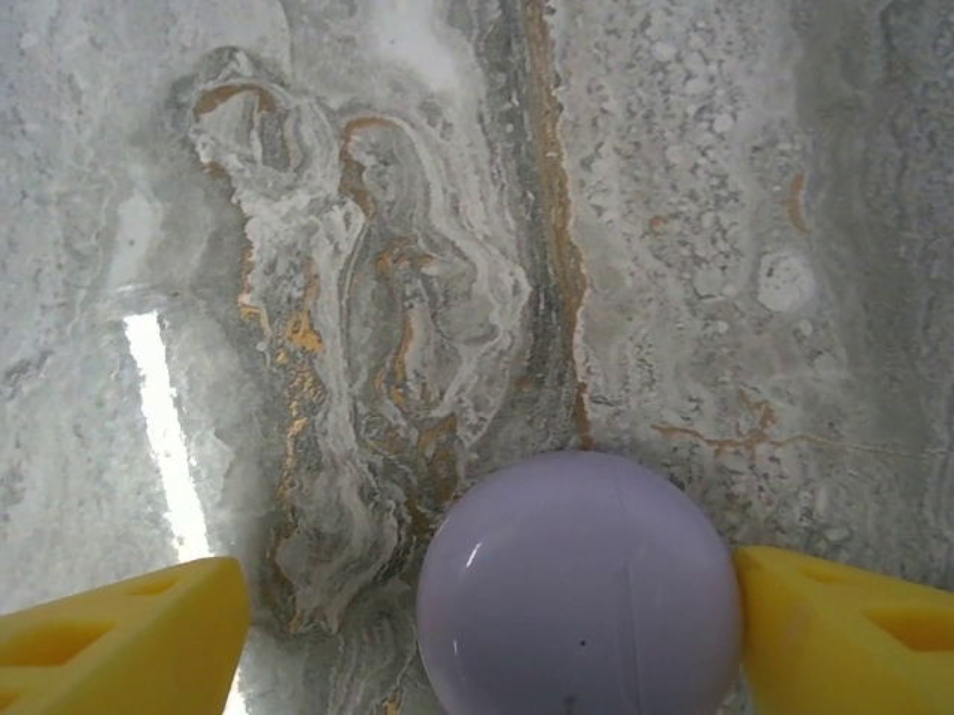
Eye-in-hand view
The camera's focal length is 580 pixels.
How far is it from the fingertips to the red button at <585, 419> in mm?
I can't find the red button in this picture.
